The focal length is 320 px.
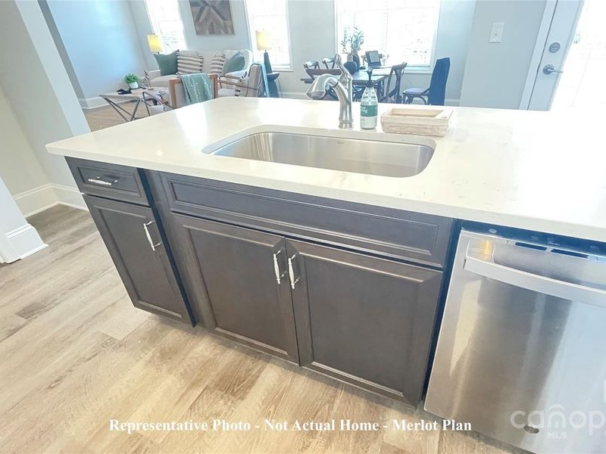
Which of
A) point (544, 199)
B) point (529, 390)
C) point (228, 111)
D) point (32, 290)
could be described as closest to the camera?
point (544, 199)

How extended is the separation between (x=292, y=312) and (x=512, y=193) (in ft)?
2.59

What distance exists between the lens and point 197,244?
1.23 meters

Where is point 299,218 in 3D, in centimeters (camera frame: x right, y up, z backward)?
(-1, 3, -95)

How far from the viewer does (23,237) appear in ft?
7.82

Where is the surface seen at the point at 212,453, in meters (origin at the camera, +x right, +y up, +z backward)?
(-0.31, -0.80, -1.17)

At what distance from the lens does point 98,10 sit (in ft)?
22.5

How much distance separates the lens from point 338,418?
1.23 meters

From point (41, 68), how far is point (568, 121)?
3074mm

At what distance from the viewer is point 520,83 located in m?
2.57

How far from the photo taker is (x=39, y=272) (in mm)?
2225

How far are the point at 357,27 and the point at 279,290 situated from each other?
567 cm

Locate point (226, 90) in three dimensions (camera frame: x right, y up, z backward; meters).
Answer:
(-1.12, 2.05, -4.97)

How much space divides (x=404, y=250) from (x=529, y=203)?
304 mm

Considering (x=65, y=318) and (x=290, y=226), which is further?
(x=65, y=318)

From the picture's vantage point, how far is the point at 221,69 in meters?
6.08

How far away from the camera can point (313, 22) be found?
5.63m

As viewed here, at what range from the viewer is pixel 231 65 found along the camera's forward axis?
230 inches

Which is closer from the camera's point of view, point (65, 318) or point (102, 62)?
point (65, 318)

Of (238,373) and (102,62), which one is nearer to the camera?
(238,373)

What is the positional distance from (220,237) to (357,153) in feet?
2.04

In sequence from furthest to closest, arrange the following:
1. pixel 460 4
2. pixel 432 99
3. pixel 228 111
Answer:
pixel 460 4
pixel 432 99
pixel 228 111

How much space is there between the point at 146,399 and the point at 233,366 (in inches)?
13.8
